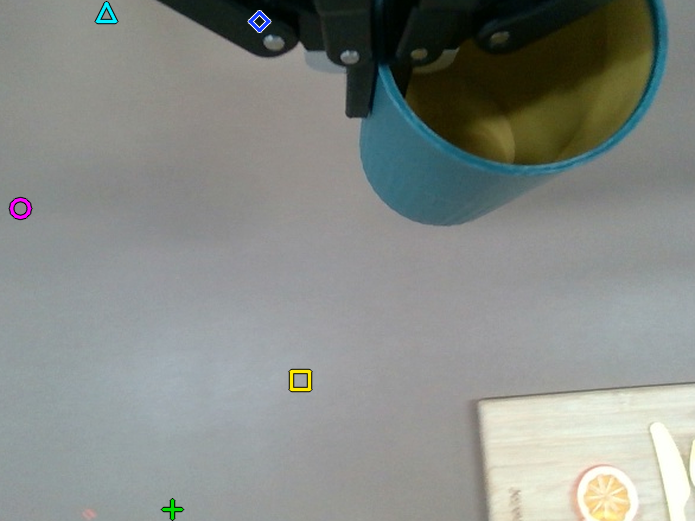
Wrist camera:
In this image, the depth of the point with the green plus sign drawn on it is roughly 0.469 meters.
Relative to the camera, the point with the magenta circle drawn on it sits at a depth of 0.507 meters.
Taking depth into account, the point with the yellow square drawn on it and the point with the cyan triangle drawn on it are 0.477 meters apart.
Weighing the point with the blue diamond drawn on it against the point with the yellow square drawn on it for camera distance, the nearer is the point with the blue diamond drawn on it.
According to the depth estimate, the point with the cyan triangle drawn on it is 0.526 meters from the camera.
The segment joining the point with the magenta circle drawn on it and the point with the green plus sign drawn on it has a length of 0.369 meters.
